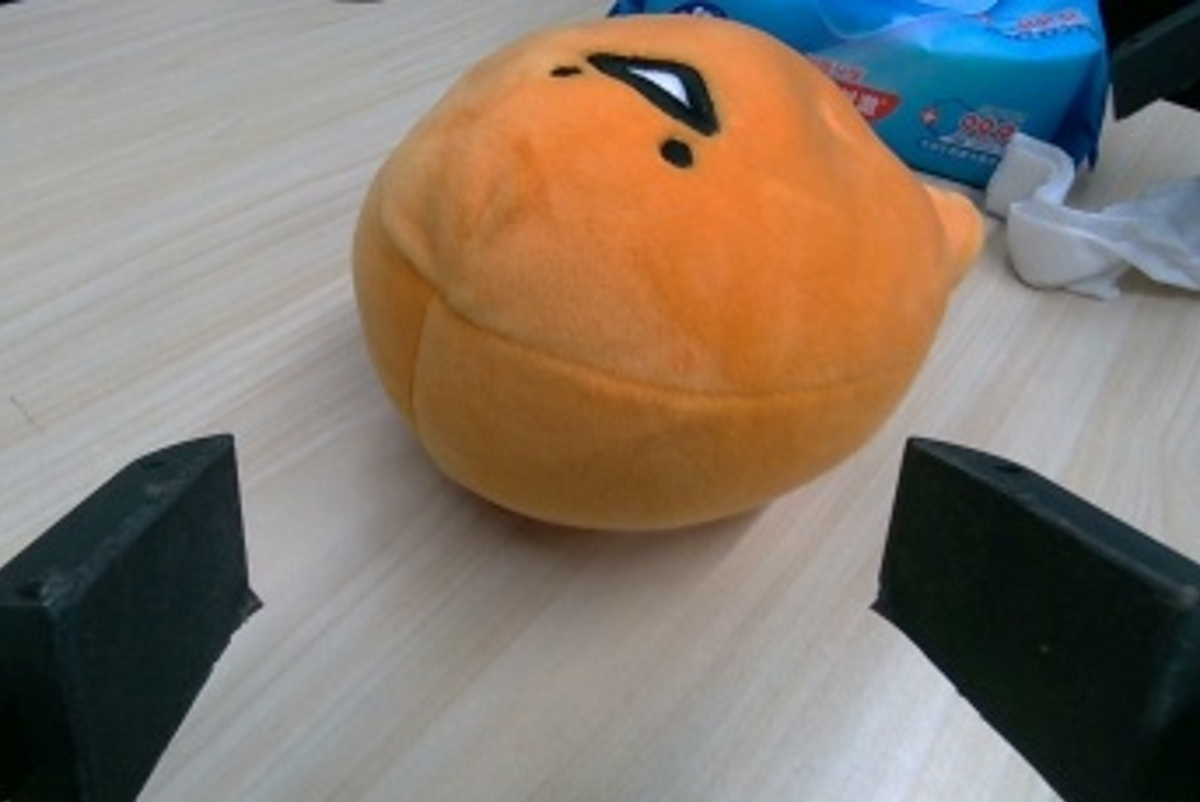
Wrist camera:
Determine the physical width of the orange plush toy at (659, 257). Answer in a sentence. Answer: Side to side, the width of the orange plush toy at (659, 257) is about 104 millimetres.
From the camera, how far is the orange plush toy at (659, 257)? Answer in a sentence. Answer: Measured from the camera, the orange plush toy at (659, 257) is 122 millimetres away.
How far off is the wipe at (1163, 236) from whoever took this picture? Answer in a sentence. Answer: Relative to the camera, the wipe at (1163, 236) sits at a depth of 266 millimetres.
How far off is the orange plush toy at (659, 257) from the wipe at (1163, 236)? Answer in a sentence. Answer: The distance separating the wipe at (1163, 236) and the orange plush toy at (659, 257) is roughly 257 millimetres.
